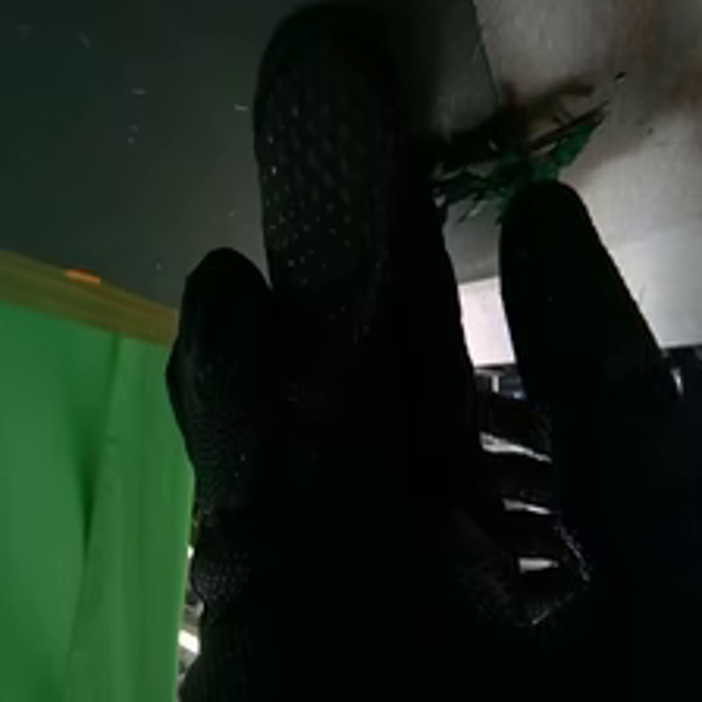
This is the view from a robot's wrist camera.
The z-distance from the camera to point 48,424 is 103.5 cm.
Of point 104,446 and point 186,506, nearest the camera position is point 104,446.
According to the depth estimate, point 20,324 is 98.4 cm from the camera.
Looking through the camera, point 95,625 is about 109.2 cm away.
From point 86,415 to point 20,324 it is 22.6 cm.
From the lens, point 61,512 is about 105.7 cm away.
